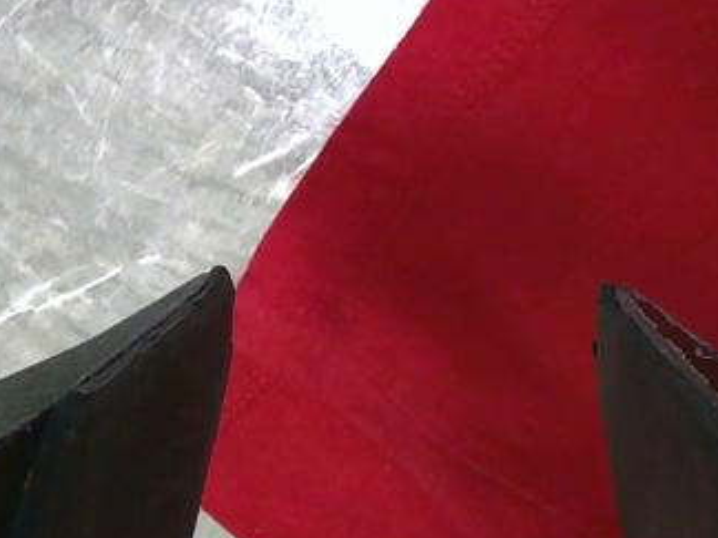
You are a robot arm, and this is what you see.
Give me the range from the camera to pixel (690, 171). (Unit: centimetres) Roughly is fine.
18cm
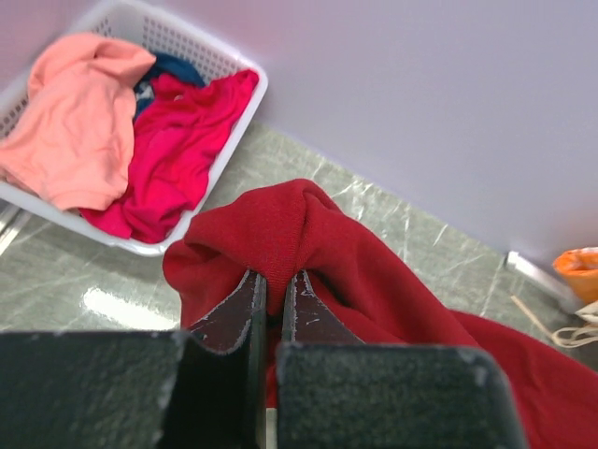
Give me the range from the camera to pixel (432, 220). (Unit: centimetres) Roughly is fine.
72cm
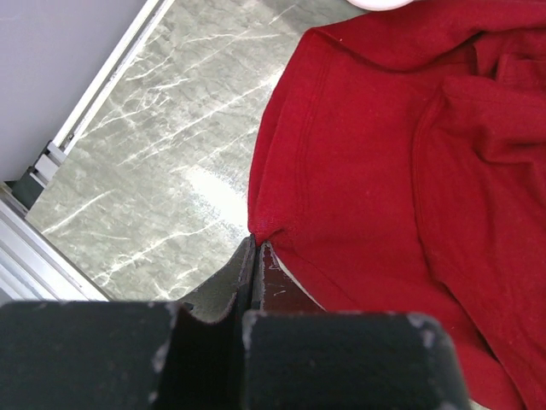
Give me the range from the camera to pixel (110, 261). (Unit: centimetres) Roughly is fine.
39cm
